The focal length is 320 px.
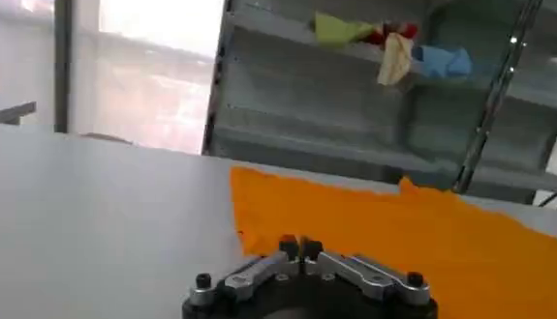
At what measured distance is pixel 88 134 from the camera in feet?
4.84

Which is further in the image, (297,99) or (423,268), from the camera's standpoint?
(297,99)

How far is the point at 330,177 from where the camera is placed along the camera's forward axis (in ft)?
1.98

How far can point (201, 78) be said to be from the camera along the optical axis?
1544 millimetres

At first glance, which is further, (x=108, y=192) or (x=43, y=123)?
(x=43, y=123)

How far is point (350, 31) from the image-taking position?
102.4 cm

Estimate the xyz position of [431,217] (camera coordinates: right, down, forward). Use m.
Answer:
(0.244, 0.092, 0.506)

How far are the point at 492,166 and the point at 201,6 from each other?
1.56 metres

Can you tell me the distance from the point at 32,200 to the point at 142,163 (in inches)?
6.39

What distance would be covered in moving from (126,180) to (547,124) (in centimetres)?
218.4

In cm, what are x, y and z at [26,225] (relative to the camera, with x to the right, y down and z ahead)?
(-21.5, 5.7, 27.0)

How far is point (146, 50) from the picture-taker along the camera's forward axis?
148.7 centimetres

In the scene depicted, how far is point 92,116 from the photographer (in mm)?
1548

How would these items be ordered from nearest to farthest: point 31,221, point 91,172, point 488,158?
1. point 31,221
2. point 91,172
3. point 488,158

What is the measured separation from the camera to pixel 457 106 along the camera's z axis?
4.727 ft

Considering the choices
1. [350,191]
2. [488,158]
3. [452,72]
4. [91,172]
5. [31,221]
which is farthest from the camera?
[488,158]

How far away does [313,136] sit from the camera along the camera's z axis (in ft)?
4.08

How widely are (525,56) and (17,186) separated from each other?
209.9 cm

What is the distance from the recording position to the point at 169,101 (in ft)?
5.12

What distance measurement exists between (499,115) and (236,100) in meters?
1.38

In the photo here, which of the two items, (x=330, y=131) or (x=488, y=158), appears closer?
(x=330, y=131)

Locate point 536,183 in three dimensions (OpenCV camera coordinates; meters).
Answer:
(1.161, 0.107, 1.421)

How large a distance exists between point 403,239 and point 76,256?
0.36 m
